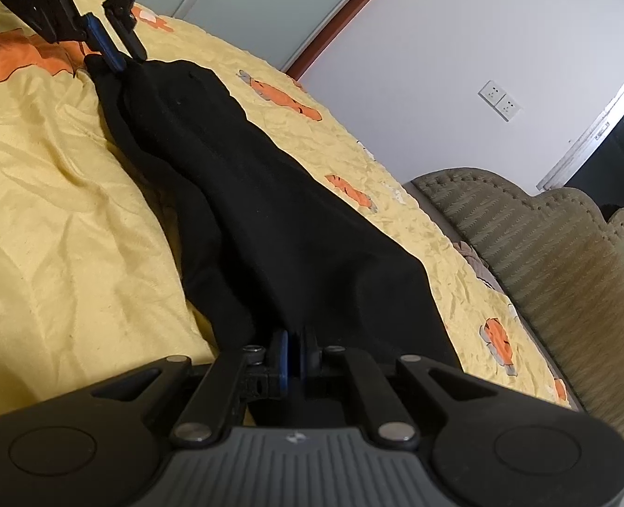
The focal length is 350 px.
Operator: From the camera, how far is the yellow bedsheet at [37, 240]?
Robot: roughly 10.2 cm
Operator: The surface at [183, 272] and the olive padded headboard at [586, 250]: which is further from the camera?
Robot: the olive padded headboard at [586, 250]
Operator: Is the wall socket at [499, 99] at less than 270 cm from the camera? (Y/N)
Robot: Y
Operator: Estimate the true distance between the surface at [329, 12] and the surface at [425, 71].
Robot: roughly 51.8 cm
Operator: Work out how far the surface at [540, 291] is from the camera's viewpoint.
Robot: roughly 121.2 cm
Operator: Tell me if the surface at [115, 49] is beyond 10 cm from the camera. (Y/N)
Robot: Y
Operator: Give the depth of the surface at [60, 92] relative to the camera.
Robot: roughly 16.4 cm
Operator: Please estimate how far the olive padded headboard at [586, 250] lies from the surface at [183, 272].
Robot: roughly 153.0 cm
